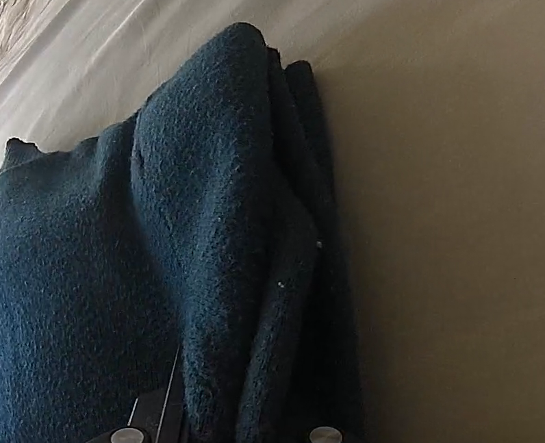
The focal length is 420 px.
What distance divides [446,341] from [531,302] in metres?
0.025

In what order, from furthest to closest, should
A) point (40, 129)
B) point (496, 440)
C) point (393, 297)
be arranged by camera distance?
point (40, 129), point (393, 297), point (496, 440)

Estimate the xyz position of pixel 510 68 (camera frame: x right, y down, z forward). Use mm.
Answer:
(75, -49, 114)

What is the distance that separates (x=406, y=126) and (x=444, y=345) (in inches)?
2.67

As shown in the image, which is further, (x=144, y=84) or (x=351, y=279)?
(x=144, y=84)

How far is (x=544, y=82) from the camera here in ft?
0.348

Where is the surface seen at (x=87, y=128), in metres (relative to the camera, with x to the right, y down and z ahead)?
(-0.127, -0.067, 0.275)

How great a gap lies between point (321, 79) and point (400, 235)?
0.071m

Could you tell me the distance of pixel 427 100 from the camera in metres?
0.129

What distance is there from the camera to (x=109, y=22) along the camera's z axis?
321mm

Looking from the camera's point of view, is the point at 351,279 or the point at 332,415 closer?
the point at 332,415

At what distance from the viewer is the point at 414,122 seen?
12.9 centimetres

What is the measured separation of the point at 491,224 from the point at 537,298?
24 millimetres

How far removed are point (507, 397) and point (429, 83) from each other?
9.7 centimetres

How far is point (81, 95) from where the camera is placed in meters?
0.298

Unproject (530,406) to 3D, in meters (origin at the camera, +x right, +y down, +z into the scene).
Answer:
(0.064, 0.043, 0.084)

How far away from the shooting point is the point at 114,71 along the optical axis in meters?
0.275

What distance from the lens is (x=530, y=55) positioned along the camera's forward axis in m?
0.111

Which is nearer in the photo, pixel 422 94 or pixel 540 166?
pixel 540 166

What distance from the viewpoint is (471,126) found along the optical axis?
117 mm

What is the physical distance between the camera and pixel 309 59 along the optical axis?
165mm

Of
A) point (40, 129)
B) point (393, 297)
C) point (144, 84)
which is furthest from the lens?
point (40, 129)

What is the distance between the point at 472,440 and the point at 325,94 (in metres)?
0.122
